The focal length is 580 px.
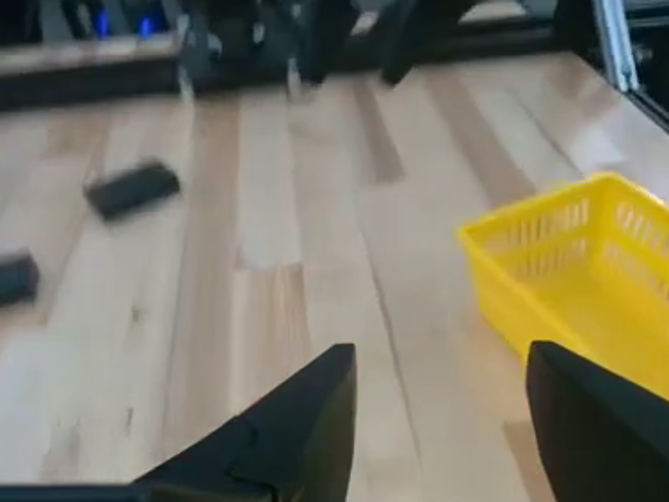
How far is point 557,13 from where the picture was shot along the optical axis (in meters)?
0.62

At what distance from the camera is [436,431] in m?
0.27

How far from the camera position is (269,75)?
24.09 inches

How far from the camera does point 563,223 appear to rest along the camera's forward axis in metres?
0.33

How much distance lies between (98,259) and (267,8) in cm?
32.6

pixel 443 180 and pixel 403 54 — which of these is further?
pixel 443 180

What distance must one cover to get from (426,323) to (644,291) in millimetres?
130

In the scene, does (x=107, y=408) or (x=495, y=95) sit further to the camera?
(x=495, y=95)

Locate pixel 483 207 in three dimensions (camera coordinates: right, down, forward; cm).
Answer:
(11.0, -3.2, 41.6)

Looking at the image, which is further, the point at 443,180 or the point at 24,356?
the point at 443,180

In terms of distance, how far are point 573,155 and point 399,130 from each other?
0.15 meters

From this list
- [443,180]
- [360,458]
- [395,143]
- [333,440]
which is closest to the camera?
[333,440]

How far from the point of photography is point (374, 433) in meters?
0.28

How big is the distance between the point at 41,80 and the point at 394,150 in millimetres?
399

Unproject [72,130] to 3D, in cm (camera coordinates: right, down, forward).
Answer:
(-24.6, -11.3, 57.6)

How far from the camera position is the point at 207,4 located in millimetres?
583

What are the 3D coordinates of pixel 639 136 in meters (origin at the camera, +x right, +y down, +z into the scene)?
(0.263, -0.099, 0.473)

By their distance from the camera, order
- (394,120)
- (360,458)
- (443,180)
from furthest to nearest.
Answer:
1. (394,120)
2. (443,180)
3. (360,458)

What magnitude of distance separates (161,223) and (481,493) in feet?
0.98

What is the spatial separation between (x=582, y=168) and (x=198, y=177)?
31.1 cm

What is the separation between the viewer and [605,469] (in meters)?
0.07

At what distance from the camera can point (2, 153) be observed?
0.55 metres

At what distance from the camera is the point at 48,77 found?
2.123 ft
